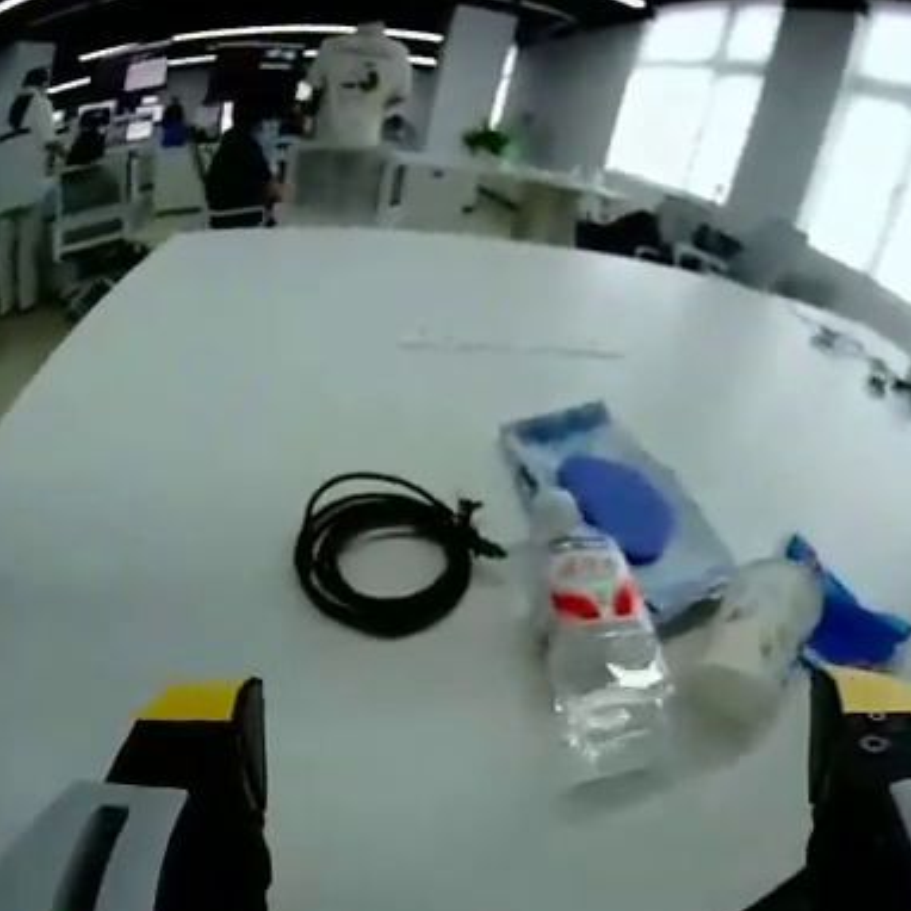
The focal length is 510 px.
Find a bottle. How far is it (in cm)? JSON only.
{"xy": [611, 688], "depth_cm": 22.0}
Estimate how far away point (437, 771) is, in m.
0.207
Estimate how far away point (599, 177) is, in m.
3.342
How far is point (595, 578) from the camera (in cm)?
25.5
